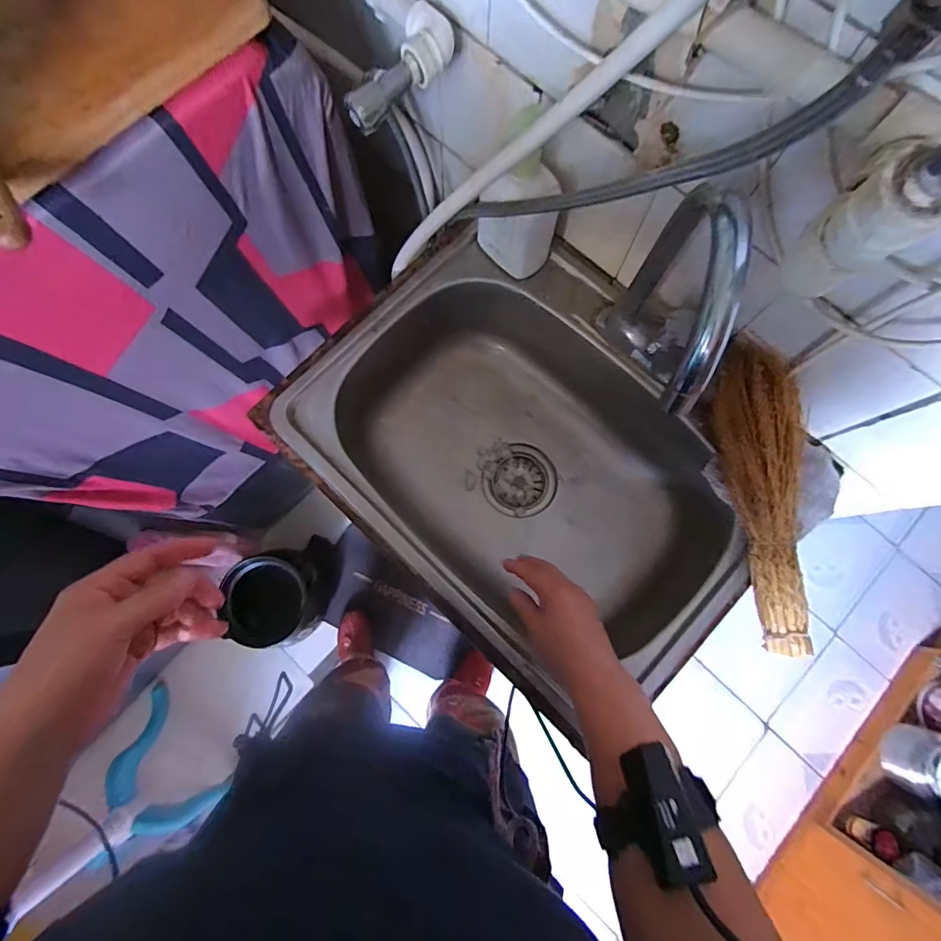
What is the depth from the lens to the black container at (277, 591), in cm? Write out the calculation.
Edge pixels: (219, 586), (333, 586)
Physical size across the line of sight ~ 26.2 cm
Size in pixels = 333 - 219 = 114 px
Focal length ~ 460 px
Depth = focal length * physical size / size in pixels = 460 * 26.2 / 114 = 105.7 cm
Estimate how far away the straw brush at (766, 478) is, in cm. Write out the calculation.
Edge pixels: (741, 334), (795, 659)
Physical size across the line of sight ~ 33.8 cm
Size in pixels = sqrt((795 - 741)**2 + (659 - 334)**2) = 329 px
Depth = focal length * physical size / size in pixels = 460 * 33.8 / 329 = 47.3 cm
